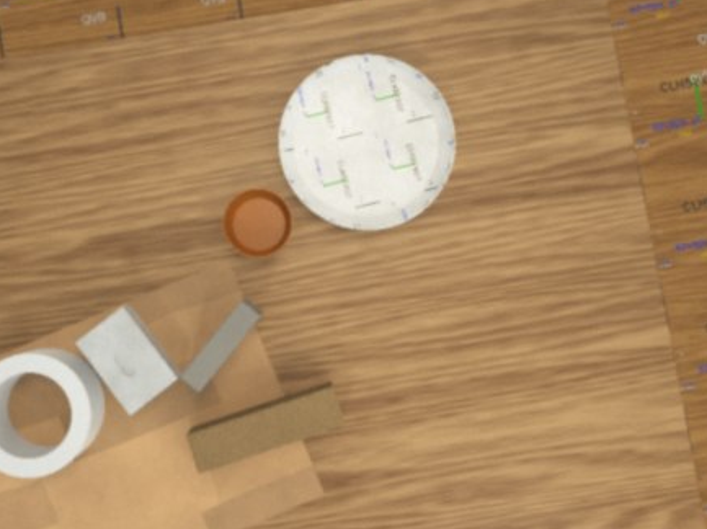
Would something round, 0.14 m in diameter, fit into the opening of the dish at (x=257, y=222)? No.
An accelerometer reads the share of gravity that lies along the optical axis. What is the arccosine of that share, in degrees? ~4 degrees.
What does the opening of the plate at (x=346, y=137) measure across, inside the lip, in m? ~0.16 m.
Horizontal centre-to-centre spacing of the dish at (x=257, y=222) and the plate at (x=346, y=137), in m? ~0.13 m.
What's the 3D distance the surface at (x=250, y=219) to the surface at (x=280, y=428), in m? ~0.20 m.
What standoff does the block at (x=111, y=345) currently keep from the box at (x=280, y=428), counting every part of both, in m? ~0.04 m.
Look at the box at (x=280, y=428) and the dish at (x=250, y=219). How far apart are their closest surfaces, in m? ~0.13 m.
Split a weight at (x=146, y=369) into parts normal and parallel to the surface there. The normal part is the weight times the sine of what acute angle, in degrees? ~90 degrees.
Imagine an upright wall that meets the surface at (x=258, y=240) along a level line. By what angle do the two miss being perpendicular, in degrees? ~2 degrees.
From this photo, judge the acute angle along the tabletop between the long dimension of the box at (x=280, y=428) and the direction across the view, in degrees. ~18 degrees.
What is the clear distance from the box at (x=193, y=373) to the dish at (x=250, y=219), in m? ~0.04 m.
